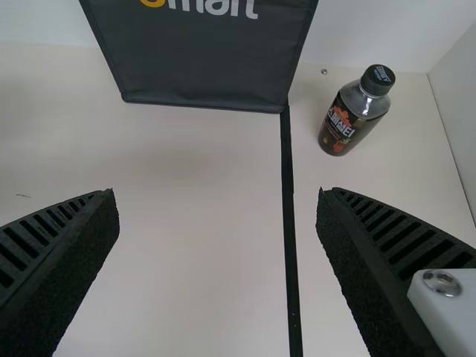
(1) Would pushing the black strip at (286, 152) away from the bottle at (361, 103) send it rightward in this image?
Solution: No
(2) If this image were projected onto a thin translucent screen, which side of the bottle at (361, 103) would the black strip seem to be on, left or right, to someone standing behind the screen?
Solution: Right
